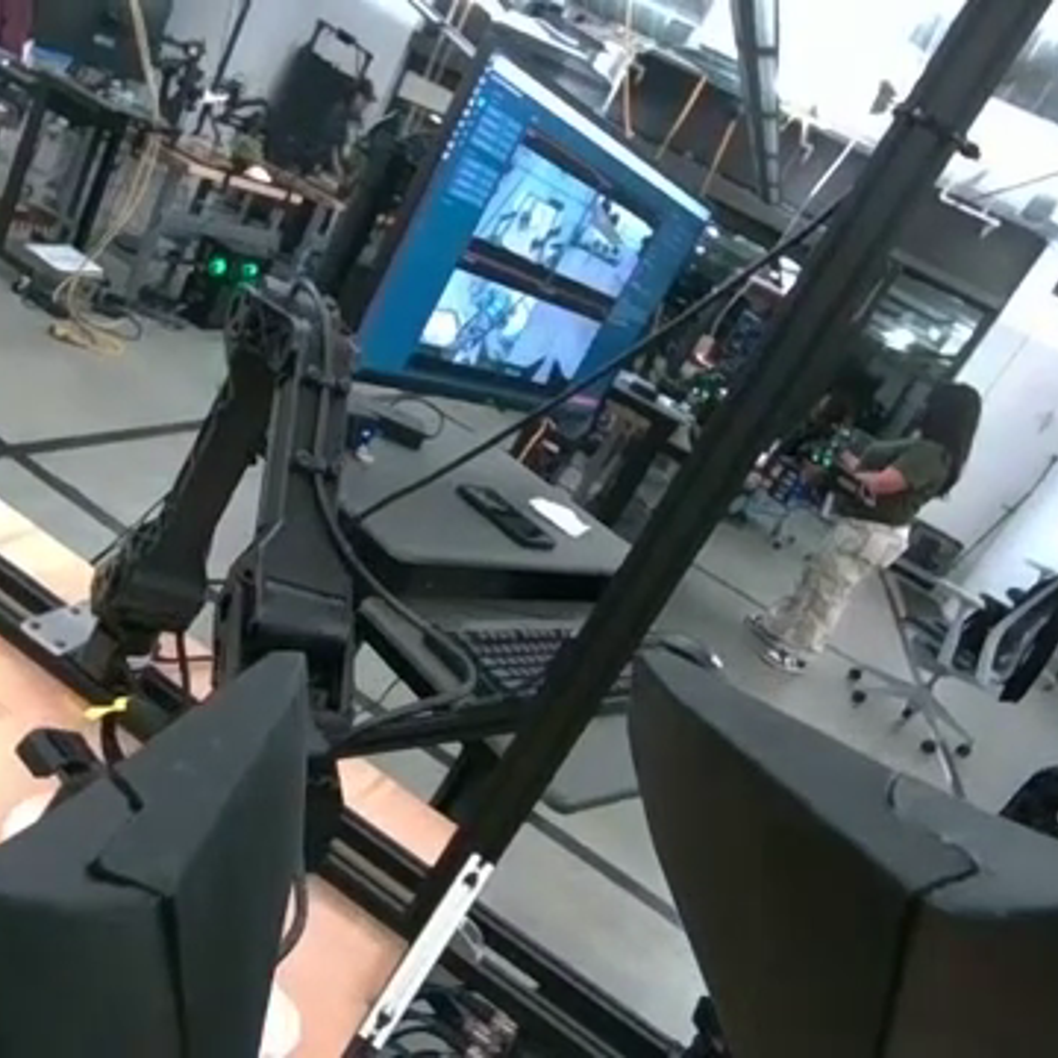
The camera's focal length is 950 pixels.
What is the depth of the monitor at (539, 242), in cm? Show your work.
True span ≈ 38.8 cm
Opposite edges: (463, 395), (599, 124)
Apparent span = √((599 - 463)² + (395 - 124)²) = 303 px
Distance = focal length × true span / apparent span = 950 × 38.8 / 303 = 121.7 cm
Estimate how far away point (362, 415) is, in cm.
131.8
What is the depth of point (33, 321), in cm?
413.5
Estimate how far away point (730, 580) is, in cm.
466.5
